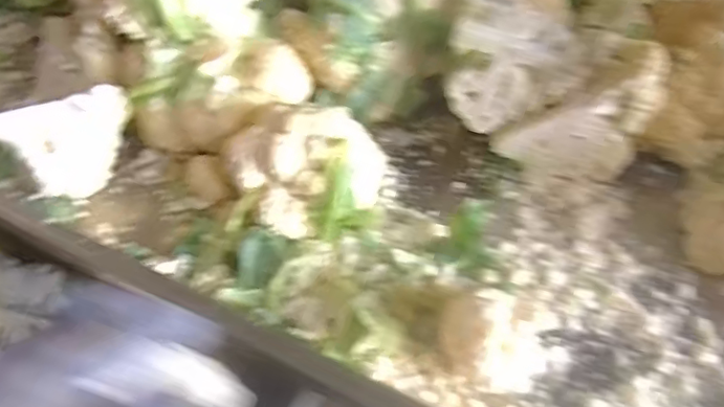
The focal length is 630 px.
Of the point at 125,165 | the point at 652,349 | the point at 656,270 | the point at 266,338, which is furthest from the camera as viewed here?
the point at 125,165

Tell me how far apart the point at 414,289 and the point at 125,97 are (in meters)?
0.343

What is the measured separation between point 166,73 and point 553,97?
378mm

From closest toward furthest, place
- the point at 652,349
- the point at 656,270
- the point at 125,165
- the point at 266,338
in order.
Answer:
the point at 266,338 → the point at 652,349 → the point at 656,270 → the point at 125,165

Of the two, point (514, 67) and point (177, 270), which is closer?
point (177, 270)

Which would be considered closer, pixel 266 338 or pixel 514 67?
pixel 266 338

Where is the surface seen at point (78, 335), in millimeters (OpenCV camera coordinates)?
(-117, 54, 261)

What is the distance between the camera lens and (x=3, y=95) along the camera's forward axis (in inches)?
28.66

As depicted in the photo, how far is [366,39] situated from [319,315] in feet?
0.925

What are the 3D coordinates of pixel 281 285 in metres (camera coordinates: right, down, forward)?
(-0.066, 0.067, 0.517)

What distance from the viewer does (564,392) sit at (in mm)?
479

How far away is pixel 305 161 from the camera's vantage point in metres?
0.540

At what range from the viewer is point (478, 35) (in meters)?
0.591

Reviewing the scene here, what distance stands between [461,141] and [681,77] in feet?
0.749

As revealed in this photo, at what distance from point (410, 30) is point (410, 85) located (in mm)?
62

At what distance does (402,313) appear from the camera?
530 millimetres

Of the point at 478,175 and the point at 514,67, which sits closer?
the point at 514,67

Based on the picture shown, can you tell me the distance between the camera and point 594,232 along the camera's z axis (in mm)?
591

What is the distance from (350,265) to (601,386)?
8.82 inches

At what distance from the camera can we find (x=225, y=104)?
59.1 cm

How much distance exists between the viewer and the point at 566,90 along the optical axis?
0.587 meters

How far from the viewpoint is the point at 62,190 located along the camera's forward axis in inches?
23.03

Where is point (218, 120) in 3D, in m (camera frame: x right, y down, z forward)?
(-0.135, -0.078, 0.593)
